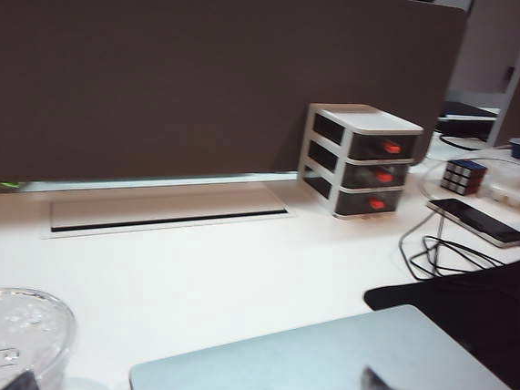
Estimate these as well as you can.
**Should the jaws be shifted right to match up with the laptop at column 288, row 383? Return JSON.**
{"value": true}

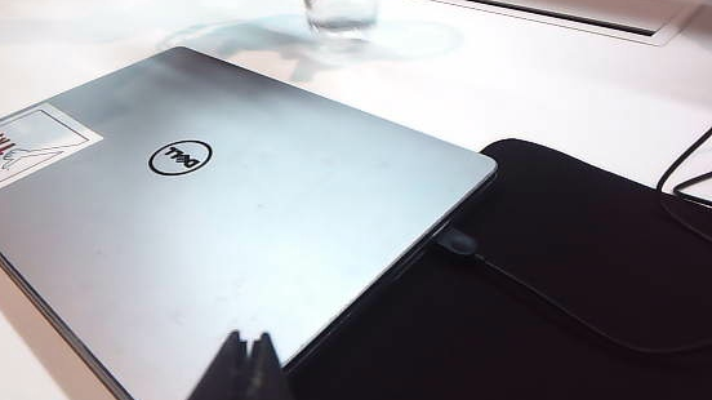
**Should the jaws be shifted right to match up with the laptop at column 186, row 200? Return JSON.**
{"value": false}

